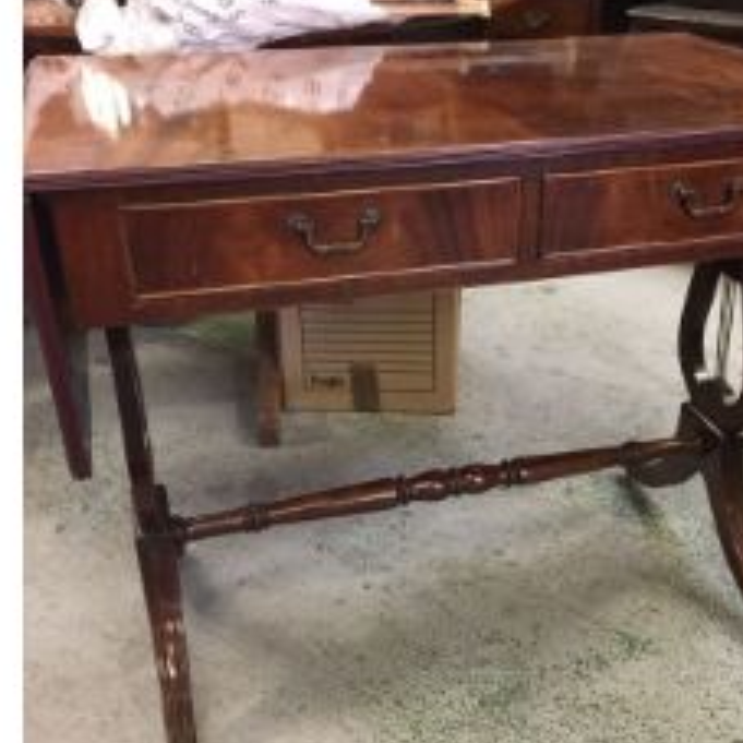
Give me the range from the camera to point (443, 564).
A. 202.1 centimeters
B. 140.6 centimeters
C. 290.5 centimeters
A.
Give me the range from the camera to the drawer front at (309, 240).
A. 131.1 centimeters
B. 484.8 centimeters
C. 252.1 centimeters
A.
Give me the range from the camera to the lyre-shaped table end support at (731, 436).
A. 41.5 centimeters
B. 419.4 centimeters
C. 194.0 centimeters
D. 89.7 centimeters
C.
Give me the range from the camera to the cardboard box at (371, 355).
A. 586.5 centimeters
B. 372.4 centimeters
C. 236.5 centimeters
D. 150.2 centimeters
C.
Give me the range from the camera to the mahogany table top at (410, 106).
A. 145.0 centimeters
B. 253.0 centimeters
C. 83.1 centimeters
A.
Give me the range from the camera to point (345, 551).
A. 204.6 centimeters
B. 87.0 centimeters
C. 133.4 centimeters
A.
